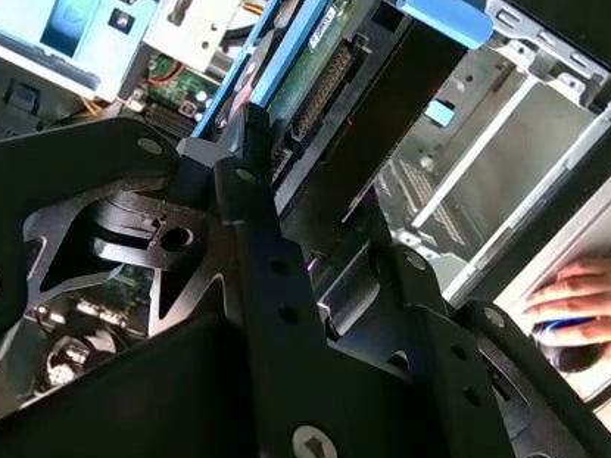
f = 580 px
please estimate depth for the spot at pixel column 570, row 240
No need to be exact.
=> It's 0.56 meters away.
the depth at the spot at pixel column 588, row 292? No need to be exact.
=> I'd estimate 0.55 meters.
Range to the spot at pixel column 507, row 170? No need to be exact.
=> Looks like 0.40 meters.
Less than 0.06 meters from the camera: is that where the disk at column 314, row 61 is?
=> No
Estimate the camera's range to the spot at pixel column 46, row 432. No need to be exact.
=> About 0.06 meters.
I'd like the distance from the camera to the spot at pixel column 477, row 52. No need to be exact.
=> Maybe 0.45 meters.
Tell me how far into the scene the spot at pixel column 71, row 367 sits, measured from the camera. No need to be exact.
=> 0.44 meters or so.
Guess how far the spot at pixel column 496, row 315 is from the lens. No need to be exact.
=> Estimated at 0.13 meters.
